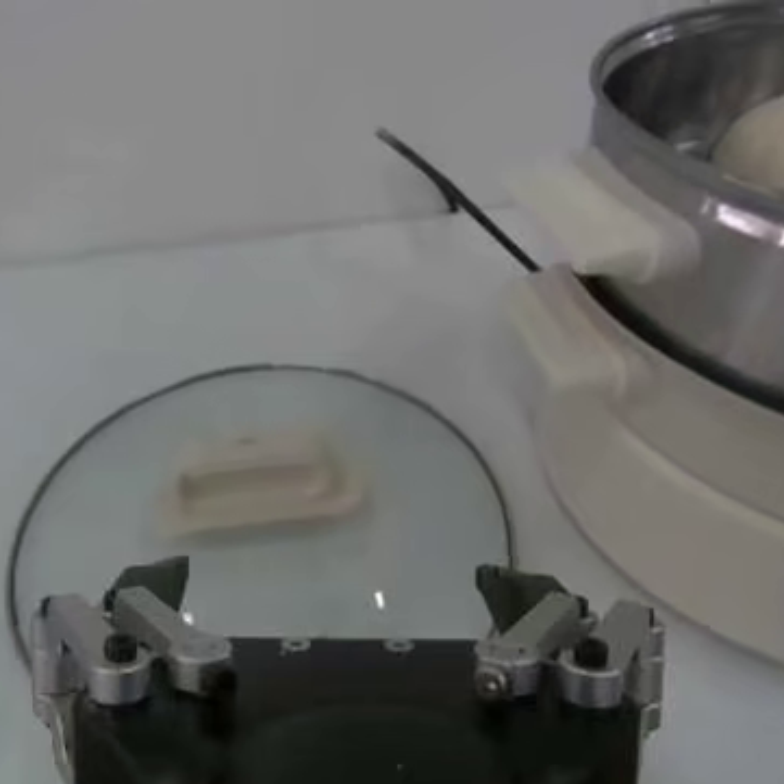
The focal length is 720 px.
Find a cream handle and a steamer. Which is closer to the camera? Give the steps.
Cream handle: pixel (253, 489), depth ≈ 39.7 cm
Steamer: pixel (772, 283), depth ≈ 25.1 cm
Comparison: 25.1 < 39.7
Closer to the camera: steamer
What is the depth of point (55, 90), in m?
0.55
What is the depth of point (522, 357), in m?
0.52
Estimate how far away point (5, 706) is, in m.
0.34
